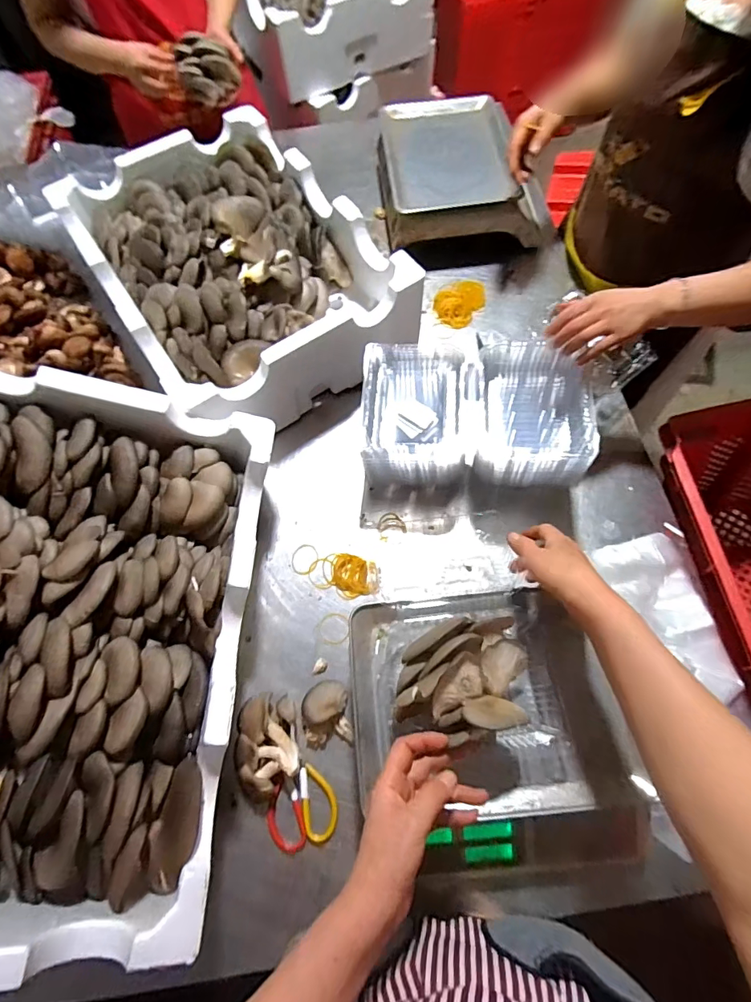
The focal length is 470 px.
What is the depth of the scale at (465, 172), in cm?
96.0
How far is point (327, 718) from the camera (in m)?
0.602
